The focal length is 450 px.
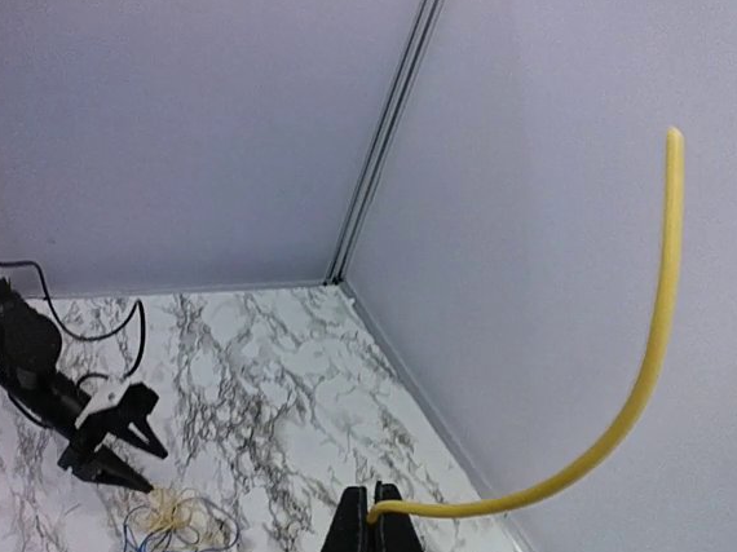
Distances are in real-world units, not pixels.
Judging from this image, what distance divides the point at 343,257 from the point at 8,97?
30.72 inches

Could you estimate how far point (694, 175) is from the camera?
397 millimetres

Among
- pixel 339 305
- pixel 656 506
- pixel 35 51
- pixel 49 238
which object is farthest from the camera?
pixel 339 305

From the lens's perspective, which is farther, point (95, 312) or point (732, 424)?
point (95, 312)

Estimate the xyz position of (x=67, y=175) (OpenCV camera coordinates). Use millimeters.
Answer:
(-512, -173, 629)

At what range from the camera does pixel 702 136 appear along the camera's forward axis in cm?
38.3

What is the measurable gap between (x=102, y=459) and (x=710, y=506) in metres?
0.66

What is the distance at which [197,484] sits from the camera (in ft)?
1.71

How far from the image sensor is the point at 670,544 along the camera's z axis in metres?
0.40

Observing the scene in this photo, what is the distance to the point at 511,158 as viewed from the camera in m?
0.63

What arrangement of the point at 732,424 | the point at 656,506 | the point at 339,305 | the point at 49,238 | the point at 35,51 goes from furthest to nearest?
the point at 339,305 > the point at 49,238 > the point at 35,51 > the point at 656,506 > the point at 732,424

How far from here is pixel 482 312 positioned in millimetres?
690

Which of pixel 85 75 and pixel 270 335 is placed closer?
pixel 85 75

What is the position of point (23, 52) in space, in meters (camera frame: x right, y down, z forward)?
(-0.521, -0.340, 0.475)

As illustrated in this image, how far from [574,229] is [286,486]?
1.718ft

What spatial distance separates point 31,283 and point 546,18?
1.00m

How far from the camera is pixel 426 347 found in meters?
0.81

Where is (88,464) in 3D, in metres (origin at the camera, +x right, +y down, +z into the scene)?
(-0.275, 0.185, 0.352)

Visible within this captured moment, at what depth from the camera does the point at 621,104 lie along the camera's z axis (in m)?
0.47

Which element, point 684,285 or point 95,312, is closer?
point 684,285

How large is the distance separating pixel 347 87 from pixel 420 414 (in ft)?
2.02

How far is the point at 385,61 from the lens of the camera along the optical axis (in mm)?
798

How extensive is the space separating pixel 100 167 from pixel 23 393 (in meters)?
0.45
